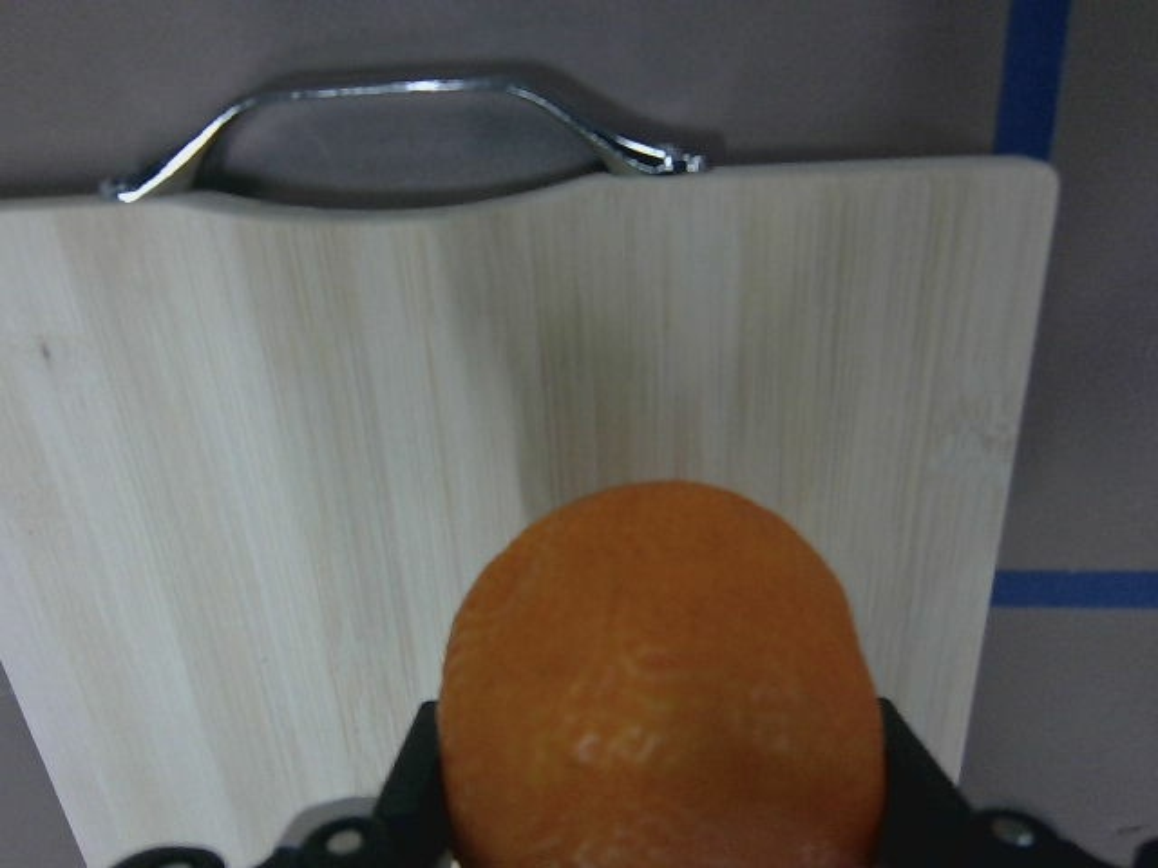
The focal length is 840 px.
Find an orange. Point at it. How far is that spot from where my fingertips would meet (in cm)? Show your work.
Where the fingertips would meet: pixel (648, 738), depth ≈ 16.0 cm
Orange: pixel (657, 700), depth ≈ 10.6 cm
Forward = object depth - fingertip depth = 10.6 - 16.0 = -5.4 cm
Right of the fingertips ≈ -0.3 cm
Down from the fingertips ≈ -2.4 cm
Total distance = sqrt(forward^2 + right^2 + down^2) = sqrt((-5.4)^2 + (-0.3)^2 + (-2.4)^2) = 5.9 cm
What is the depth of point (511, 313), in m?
0.165
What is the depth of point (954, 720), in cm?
19.1
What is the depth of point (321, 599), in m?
0.198
